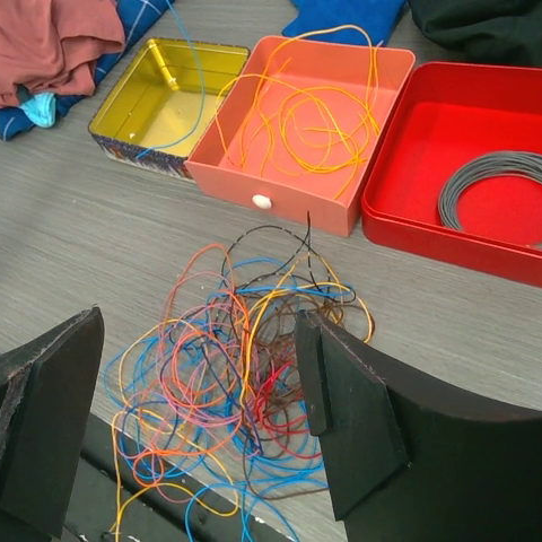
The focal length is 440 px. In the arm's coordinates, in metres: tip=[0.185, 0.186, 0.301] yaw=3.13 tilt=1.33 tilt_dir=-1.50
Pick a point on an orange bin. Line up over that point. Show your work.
Orange bin: at (289, 141)
Spot straight below the gripper: (309, 422)
Offset right in the image ≈ 0.007 m, after correcting for the viewing angle (in raw pixels, the point is left of the landing spot)
Offset up in the image ≈ 0.319 m
Image right, in the arm's axes = (cos(yaw), sin(yaw)) = (cos(3.13), sin(3.13)) = (-1.000, 0.012)
Image up, in the arm's axes = (-sin(yaw), cos(yaw)) = (-0.012, -1.000)
Move = offset right × image right + offset up × image up = 0.007 × (-1.000, 0.012) + 0.319 × (-0.012, -1.000) = (-0.011, -0.319) m
New position = tip + move = (0.185, 0.186) + (-0.011, -0.319) = (0.174, -0.133) m
Length of the move = √((-0.011)² + (-0.319)²) = 0.319 m
Already lined up (within 0.02 m)? 0.319 ≥ 0.02, so no
